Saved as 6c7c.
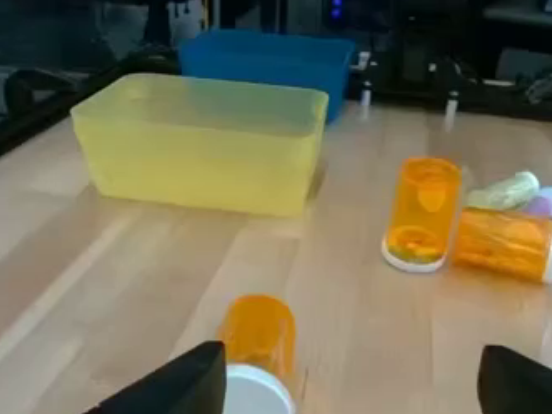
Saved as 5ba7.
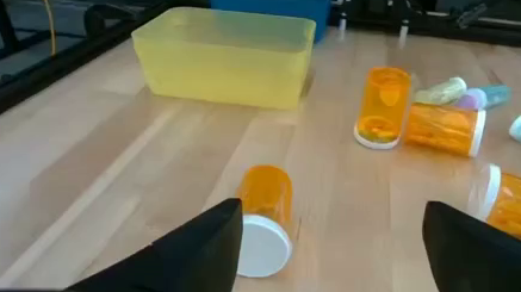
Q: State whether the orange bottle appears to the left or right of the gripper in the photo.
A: right
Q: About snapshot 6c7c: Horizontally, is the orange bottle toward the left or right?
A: right
